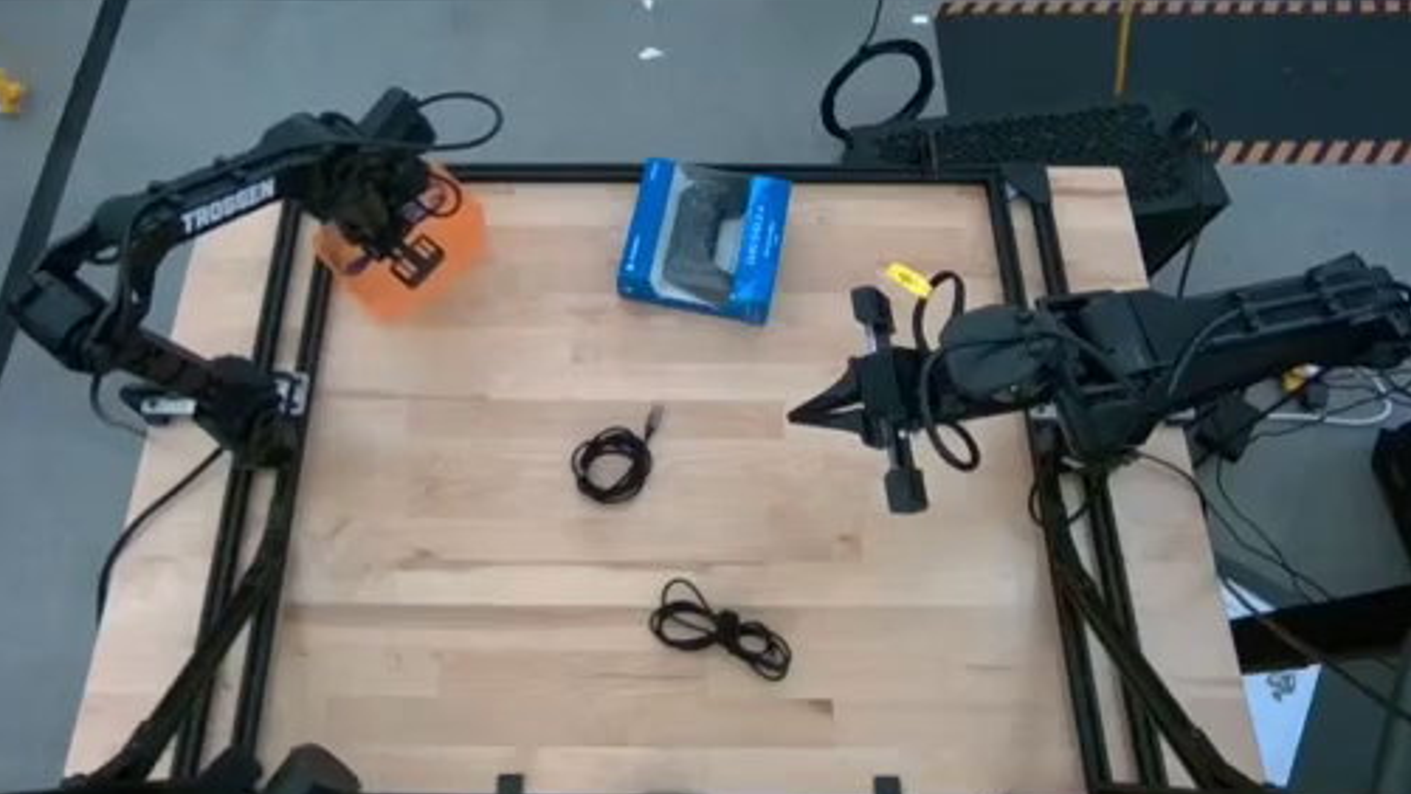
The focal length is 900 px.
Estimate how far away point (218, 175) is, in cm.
75.1
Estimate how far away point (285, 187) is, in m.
0.80
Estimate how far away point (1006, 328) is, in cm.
59.8
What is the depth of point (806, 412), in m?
0.74
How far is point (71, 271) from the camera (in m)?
0.72
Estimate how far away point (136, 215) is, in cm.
68.9
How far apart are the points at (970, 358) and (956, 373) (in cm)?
7.6
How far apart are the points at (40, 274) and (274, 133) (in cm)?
21.9
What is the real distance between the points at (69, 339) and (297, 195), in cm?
22.1
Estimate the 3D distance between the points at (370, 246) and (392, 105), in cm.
19.0
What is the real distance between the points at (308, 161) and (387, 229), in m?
0.20
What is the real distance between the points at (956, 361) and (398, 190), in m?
0.60
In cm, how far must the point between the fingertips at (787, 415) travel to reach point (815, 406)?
2.8
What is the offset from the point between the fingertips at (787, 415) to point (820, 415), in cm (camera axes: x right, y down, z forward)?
2.4, -0.3, -2.3
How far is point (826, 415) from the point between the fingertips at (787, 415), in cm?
3.9
